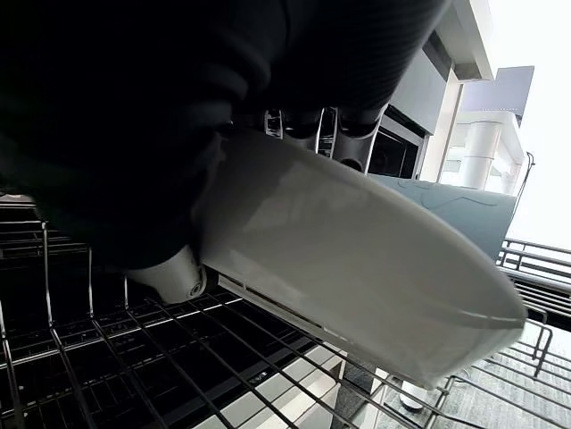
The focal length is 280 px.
The distance between the lens and the point at (182, 287) is 9.6 centimeters.
The estimated depth of the point at (401, 302) from the camera is 8.6 centimeters.
The photo places the point at (380, 326) at a depth of 8.9 centimeters.
